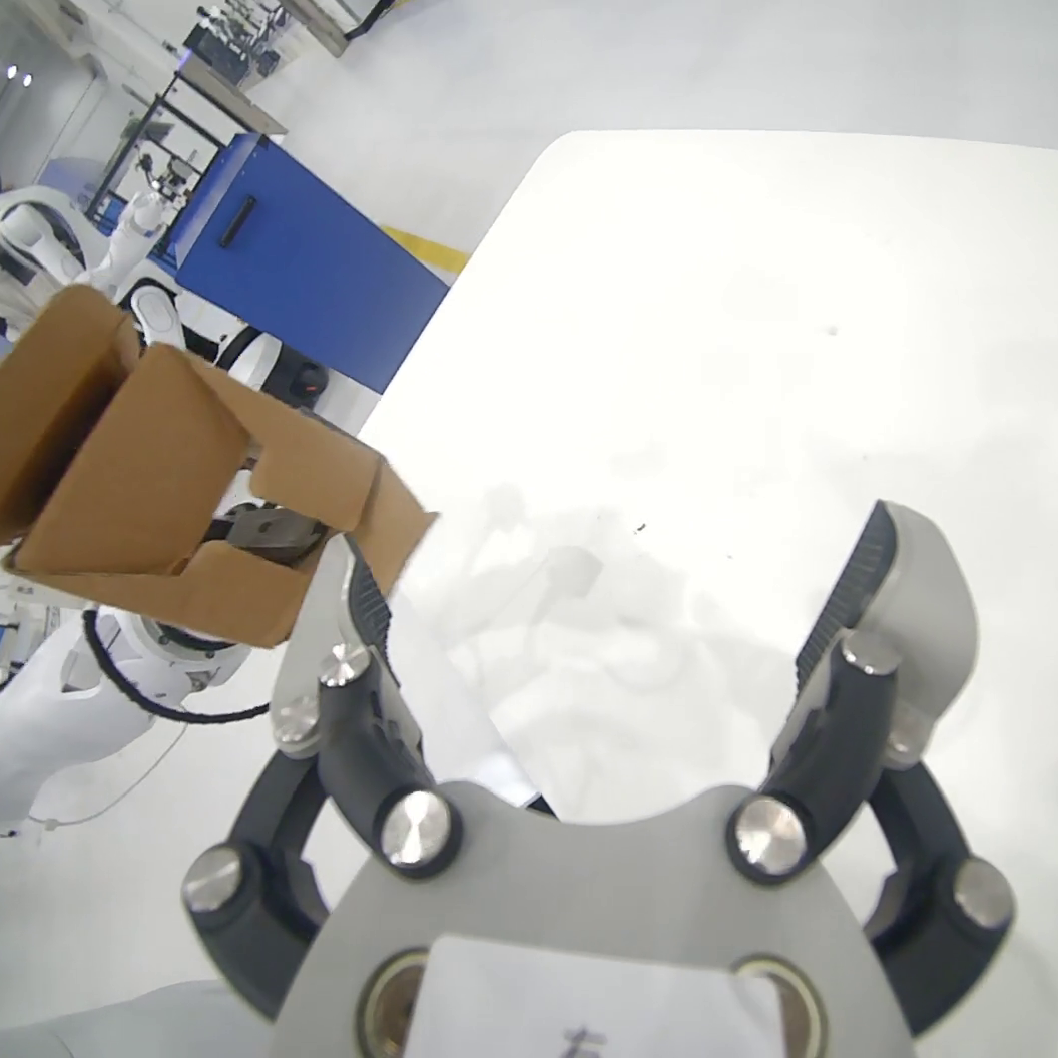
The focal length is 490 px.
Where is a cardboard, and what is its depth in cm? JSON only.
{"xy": [98, 457], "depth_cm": 13.0}
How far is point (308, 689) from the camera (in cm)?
8.2
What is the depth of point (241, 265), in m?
1.135
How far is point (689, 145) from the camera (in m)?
0.495
